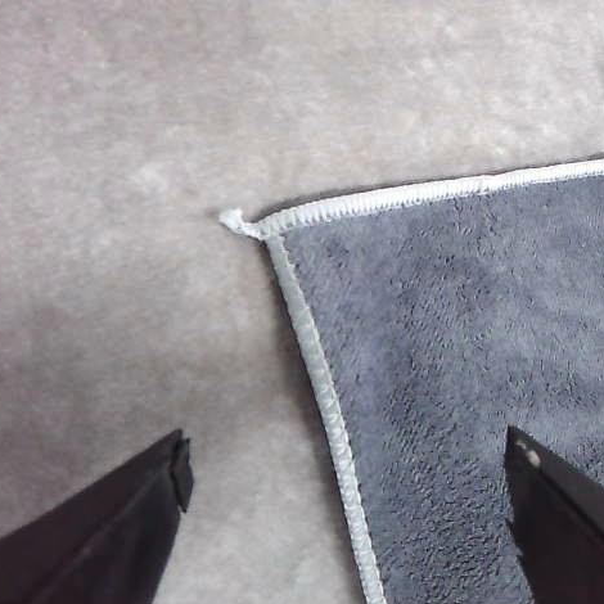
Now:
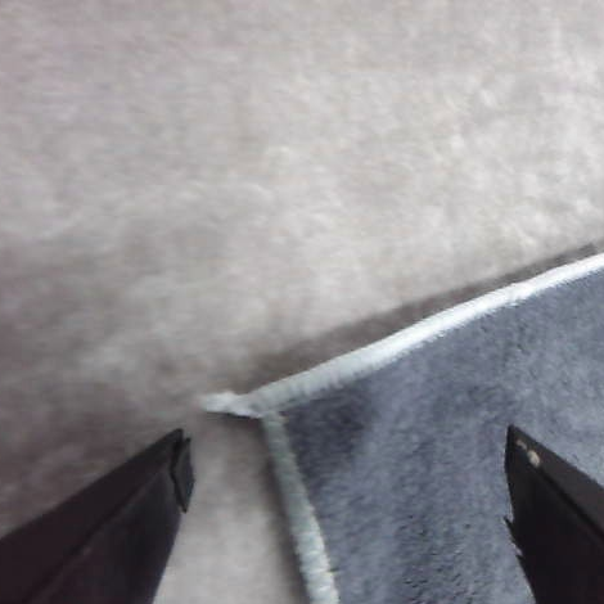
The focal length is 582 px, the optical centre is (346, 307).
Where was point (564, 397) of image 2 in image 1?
[539, 281]
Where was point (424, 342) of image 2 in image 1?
[402, 205]
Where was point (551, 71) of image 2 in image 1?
[511, 19]
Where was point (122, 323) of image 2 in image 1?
[155, 154]
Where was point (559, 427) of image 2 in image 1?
[535, 305]
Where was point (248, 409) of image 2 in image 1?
[256, 232]
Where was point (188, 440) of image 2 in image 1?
on the gripper
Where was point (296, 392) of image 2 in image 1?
[293, 219]
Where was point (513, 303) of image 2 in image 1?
[483, 192]
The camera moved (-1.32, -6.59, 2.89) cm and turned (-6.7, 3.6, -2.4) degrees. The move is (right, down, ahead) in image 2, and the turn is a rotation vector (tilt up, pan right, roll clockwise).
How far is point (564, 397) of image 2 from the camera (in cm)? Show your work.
Same point in image 1: (539, 281)
Lens distortion: small
With the camera's turn undone = (539, 281) rotated by (6.7, -3.6, 2.4) degrees = (503, 221)
Disparity in y = 221 - 397 = -176 px
Pixels from centre = 221 - 307 = -86 px
Depth = (focal length * move down - pixels from centre * move ahead) / disparity = (582 * (-6.59) - (-86) * 2.89) / (-176) = (-3835.38 - (-248.54)) / (-176) = -3586.84 / (-176) = 20.4 cm
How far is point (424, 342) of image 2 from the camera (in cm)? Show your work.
Same point in image 1: (402, 205)
Lens distortion: small
With the camera's turn undone = (402, 205) rotated by (6.7, -3.6, 2.4) degrees = (372, 135)
Disparity in y = 135 - 342 = -207 px
Pixels from centre = 135 - 307 = -172 px
Depth = (focal length * move down - pixels from centre * move ahead) / disparity = (582 * (-6.59) - (-172) * 2.89) / (-207) = (-3835.38 - (-497.08)) / (-207) = -3338.3 / (-207) = 16.1 cm
